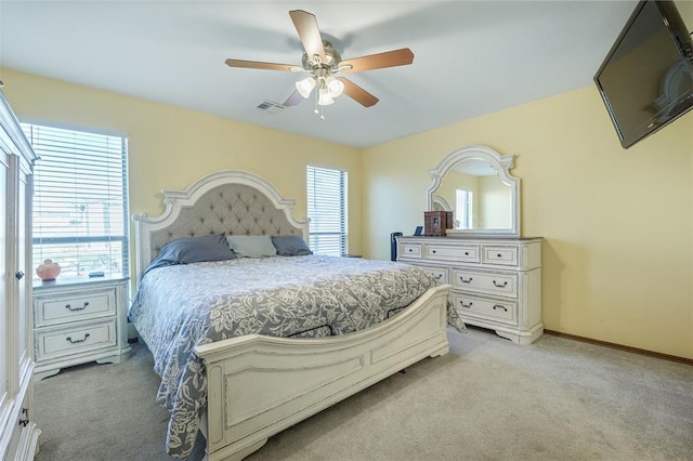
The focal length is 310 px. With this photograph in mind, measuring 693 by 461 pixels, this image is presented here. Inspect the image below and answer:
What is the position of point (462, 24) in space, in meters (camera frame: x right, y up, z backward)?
(0.77, 1.36, -2.03)

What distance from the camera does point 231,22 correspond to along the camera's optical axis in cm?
198

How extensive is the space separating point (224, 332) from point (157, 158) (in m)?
2.61

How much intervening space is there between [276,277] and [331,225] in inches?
112

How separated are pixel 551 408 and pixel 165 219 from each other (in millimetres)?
3669

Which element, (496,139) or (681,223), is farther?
(496,139)

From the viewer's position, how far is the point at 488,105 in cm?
338

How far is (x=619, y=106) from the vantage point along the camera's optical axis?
6.63 feet

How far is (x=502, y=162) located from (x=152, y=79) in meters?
3.65

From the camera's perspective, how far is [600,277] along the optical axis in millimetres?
2943

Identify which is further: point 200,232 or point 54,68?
point 200,232

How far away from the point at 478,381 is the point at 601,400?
2.43 ft

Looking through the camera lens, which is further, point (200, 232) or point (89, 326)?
point (200, 232)

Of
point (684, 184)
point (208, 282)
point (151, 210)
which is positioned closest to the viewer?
point (208, 282)

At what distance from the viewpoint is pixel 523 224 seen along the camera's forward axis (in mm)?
3451

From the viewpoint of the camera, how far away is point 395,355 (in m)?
2.25

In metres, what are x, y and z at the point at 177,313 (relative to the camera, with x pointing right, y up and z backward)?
(-0.91, -0.45, -1.65)

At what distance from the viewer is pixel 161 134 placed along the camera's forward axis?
3.29 meters

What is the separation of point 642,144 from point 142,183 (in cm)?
473

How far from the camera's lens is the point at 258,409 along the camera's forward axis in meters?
1.56

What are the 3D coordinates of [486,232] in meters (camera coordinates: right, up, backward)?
(1.67, -0.02, -3.67)

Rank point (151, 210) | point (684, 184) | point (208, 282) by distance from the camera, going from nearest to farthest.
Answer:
point (208, 282), point (684, 184), point (151, 210)

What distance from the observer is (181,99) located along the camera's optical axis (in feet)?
10.4
